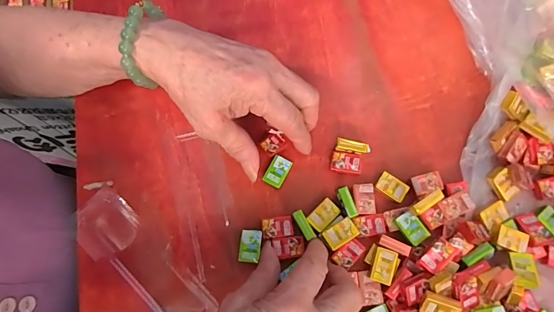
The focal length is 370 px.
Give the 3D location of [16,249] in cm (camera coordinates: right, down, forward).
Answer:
(-19.1, 6.8, 27.1)

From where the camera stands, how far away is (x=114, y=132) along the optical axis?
1.079 ft

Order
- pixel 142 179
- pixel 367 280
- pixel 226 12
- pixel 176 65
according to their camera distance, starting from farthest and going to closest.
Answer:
pixel 226 12, pixel 142 179, pixel 367 280, pixel 176 65

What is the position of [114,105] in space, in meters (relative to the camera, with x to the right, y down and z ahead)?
(-0.147, -0.046, 0.335)

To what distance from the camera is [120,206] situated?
0.31 metres

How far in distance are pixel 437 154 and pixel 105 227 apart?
0.29 metres

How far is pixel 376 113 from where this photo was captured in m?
0.33

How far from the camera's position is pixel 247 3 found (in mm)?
363

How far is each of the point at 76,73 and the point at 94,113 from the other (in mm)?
43

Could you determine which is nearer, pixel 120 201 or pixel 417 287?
pixel 417 287

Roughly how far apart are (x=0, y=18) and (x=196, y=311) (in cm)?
28.5

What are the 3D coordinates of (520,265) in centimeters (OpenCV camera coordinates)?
(18.2, 8.2, 27.5)

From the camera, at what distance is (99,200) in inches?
12.08

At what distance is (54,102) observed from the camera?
0.41m

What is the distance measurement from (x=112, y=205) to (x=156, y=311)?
92mm

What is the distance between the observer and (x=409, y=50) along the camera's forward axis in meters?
0.35

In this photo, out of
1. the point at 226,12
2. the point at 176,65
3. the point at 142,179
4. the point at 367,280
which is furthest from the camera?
the point at 226,12

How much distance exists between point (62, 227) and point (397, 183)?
28.3 centimetres

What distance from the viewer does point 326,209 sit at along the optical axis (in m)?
0.30

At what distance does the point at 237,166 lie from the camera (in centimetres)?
32.2

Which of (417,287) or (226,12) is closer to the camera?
(417,287)

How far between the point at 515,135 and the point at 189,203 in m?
0.28

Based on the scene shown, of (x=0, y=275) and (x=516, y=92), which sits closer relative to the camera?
(x=0, y=275)
